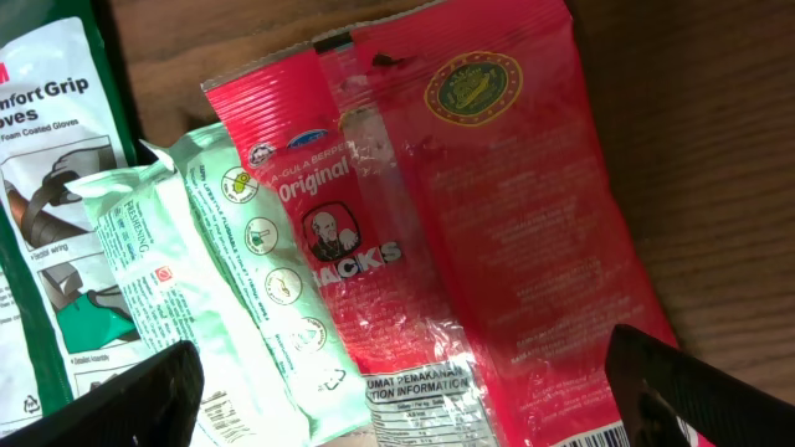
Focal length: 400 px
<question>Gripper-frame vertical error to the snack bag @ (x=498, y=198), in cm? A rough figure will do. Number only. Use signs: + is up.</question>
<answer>+3</answer>
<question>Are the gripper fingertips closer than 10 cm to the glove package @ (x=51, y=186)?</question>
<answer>No.</answer>
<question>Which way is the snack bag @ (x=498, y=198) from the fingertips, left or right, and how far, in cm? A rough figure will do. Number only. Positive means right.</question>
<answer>+3</answer>
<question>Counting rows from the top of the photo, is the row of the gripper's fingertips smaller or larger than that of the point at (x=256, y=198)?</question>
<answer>Larger.</answer>
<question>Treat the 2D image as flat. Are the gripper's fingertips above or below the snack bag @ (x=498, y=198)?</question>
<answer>Below.</answer>
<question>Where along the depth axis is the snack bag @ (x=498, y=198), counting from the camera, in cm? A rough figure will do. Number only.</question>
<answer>12</answer>
